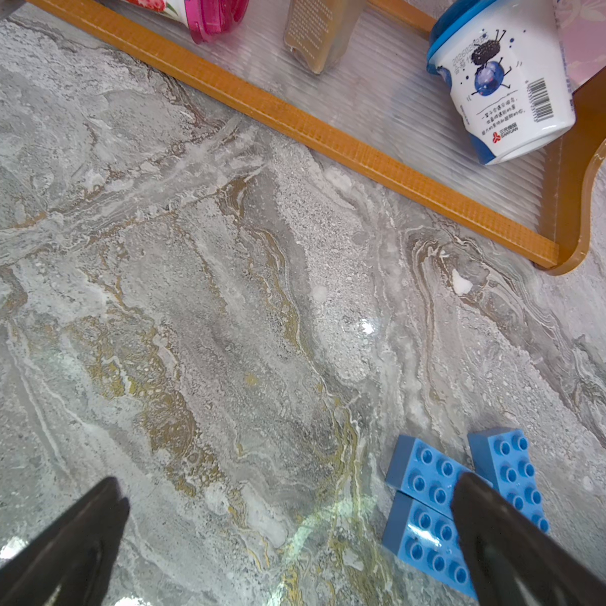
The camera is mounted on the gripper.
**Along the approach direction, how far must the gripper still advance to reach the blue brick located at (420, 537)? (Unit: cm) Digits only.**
5.9

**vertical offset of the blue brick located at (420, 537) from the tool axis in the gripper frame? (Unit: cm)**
down by 12.4

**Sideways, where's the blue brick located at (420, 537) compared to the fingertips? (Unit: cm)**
right by 7.8

